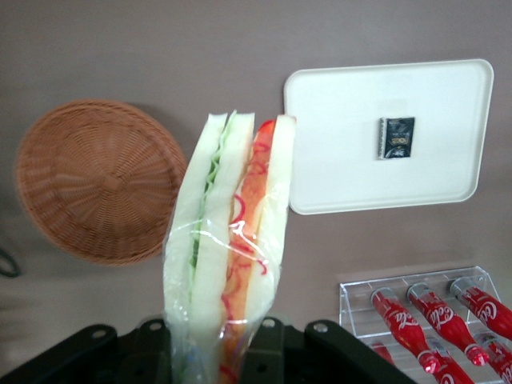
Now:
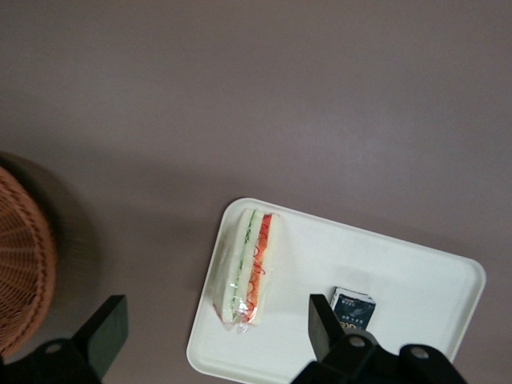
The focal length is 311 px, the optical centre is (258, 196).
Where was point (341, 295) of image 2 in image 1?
[387, 120]
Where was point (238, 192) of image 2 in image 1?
[290, 69]
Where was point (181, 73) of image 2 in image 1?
out of view
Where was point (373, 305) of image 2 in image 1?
[412, 119]
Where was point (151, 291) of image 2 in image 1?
hidden
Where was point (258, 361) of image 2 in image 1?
[342, 193]
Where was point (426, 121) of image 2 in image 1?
out of view
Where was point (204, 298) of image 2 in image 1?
hidden
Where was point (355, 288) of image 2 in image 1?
[396, 114]
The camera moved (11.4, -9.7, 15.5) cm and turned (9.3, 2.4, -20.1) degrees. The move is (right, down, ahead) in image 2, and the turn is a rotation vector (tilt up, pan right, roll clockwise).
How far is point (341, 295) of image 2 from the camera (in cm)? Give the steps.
In image 1: (387, 120)
Lens distortion: small
Without the rotation = (387, 120) rotated by (-9.3, -2.4, 20.1) degrees = (379, 216)
Shift in y = 216 - 295 = -79 px
Pixels from centre = 216 - 196 = 20 px
Depth = (focal length · move down - pixels from centre · move ahead) / shift = (311 · (-9.7) - 20 · 15.5) / (-79) = (-3016.7 - 310) / (-79) = -3326.7 / (-79) = 42.1 cm
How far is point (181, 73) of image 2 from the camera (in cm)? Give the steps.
In image 1: out of view, so can't triangulate
Depth by eye ≈ 39.3 cm
